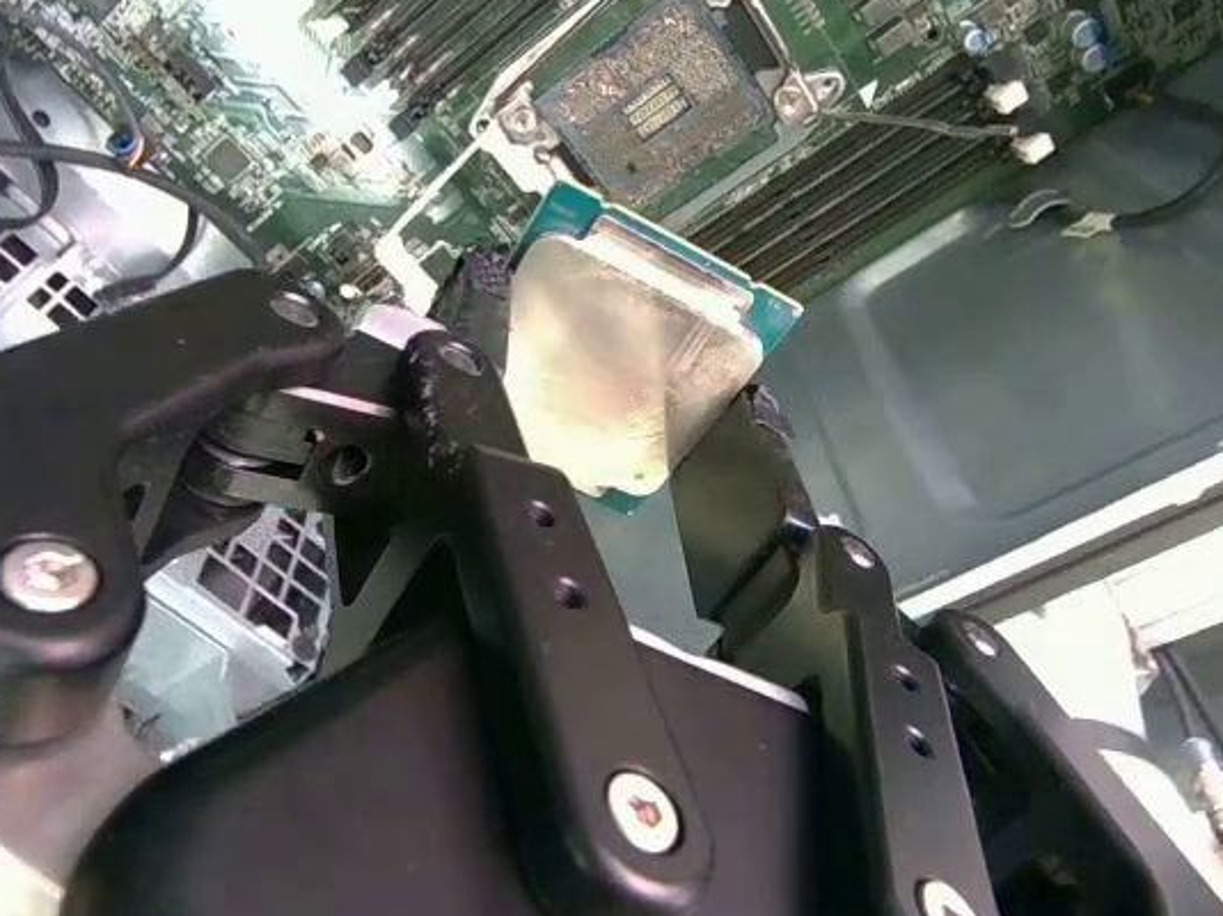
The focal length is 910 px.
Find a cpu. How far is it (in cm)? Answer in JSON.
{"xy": [624, 367], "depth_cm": 14.6}
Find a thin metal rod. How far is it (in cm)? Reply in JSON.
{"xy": [937, 127], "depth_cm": 28.5}
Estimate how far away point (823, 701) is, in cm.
9.2
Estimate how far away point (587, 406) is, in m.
0.15
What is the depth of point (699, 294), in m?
0.14
